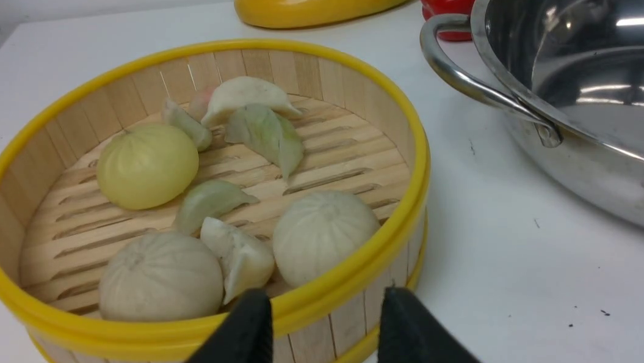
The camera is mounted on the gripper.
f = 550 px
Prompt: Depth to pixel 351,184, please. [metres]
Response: 0.315 m

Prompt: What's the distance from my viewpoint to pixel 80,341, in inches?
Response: 8.4 in

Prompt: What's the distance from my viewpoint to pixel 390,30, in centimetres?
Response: 48.7 cm

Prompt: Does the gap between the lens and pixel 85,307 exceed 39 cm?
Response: no

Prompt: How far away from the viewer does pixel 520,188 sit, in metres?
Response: 0.334 m

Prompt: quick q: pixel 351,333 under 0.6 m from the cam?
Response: yes

